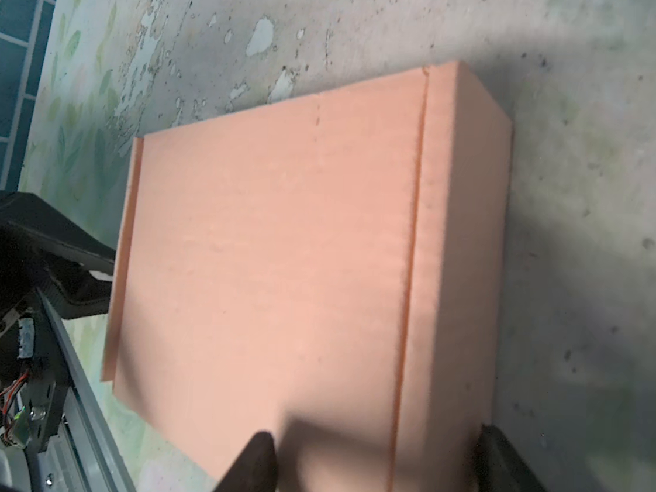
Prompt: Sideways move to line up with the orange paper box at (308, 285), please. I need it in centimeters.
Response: left by 1.4 centimeters

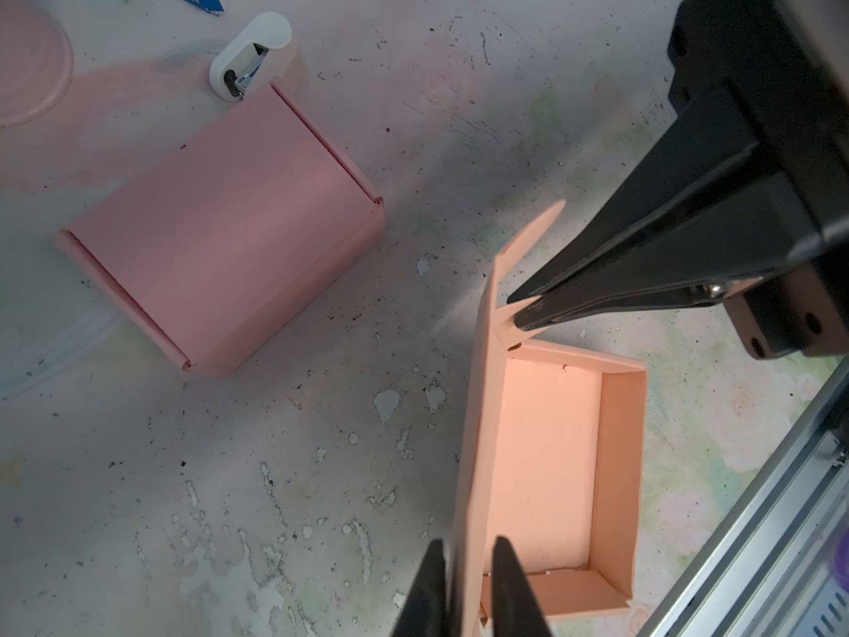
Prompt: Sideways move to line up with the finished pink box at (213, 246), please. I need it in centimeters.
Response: left by 14.9 centimeters

